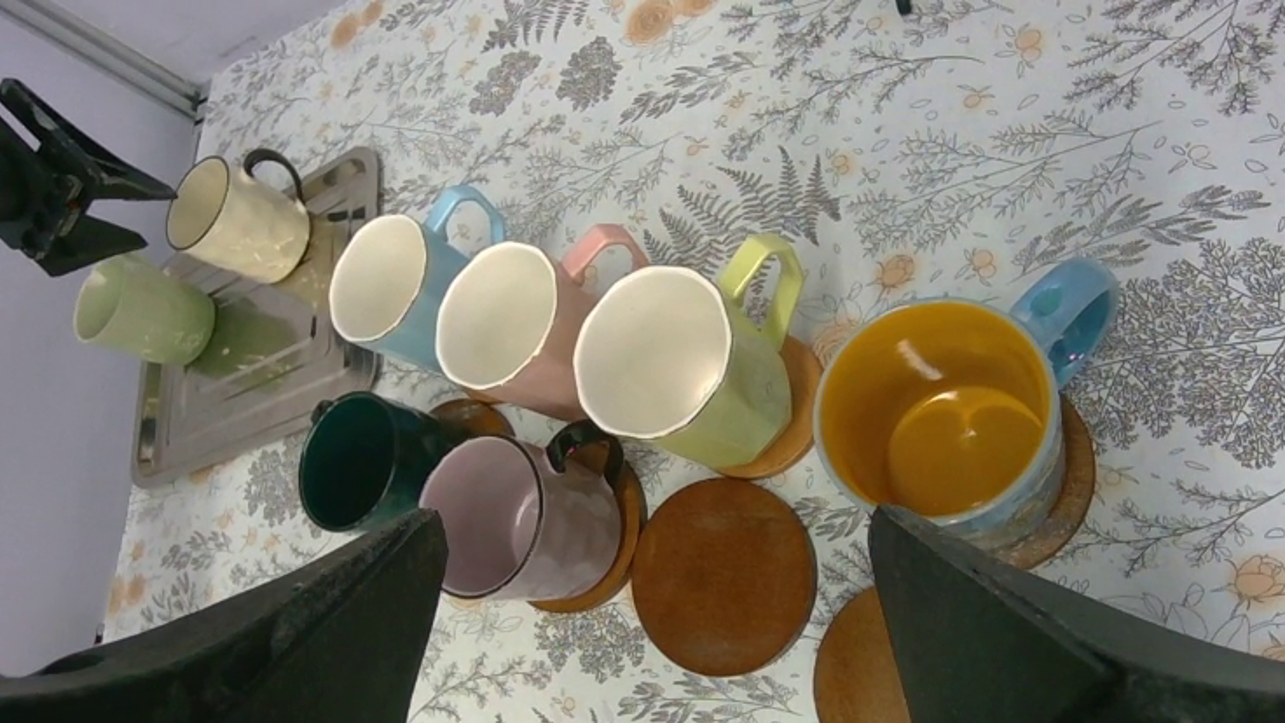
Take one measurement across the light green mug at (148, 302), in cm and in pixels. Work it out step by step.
Physical size ≈ 8.4 cm
Opposite edges: (133, 355), (158, 269)
Apparent size = √((158 - 133)² + (355 - 269)²) = 90 px
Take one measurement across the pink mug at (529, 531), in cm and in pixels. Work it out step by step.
Physical size ≈ 8.6 cm
Opposite edges: (515, 440), (539, 597)
Apparent size = √((539 - 515)² + (597 - 440)²) = 159 px
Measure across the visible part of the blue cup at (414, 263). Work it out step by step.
Physical size ≈ 11.0 cm
Opposite edges: (372, 350), (452, 187)
Apparent size = √((452 - 372)² + (350 - 187)²) = 182 px
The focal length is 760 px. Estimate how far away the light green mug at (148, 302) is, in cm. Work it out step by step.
Distance = focal length · physical size / apparent size = 760 · 8.4 / 90 = 70.9 cm
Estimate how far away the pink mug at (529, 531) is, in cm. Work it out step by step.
Distance = focal length · physical size / apparent size = 760 · 8.6 / 159 = 41.1 cm
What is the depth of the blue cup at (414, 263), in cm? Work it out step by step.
Distance = focal length · physical size / apparent size = 760 · 11.0 / 182 = 45.9 cm
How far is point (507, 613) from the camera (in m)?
0.498
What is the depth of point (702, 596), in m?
0.423
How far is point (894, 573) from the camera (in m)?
0.135
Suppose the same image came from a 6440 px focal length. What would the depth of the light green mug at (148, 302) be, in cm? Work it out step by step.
Distance = focal length · physical size / apparent size = 6440 · 8.4 / 90 = 601.1 cm
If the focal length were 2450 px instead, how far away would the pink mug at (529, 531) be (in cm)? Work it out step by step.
Distance = focal length · physical size / apparent size = 2450 · 8.6 / 159 = 132.5 cm
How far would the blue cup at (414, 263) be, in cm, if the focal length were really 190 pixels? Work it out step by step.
Distance = focal length · physical size / apparent size = 190 · 11.0 / 182 = 11.5 cm
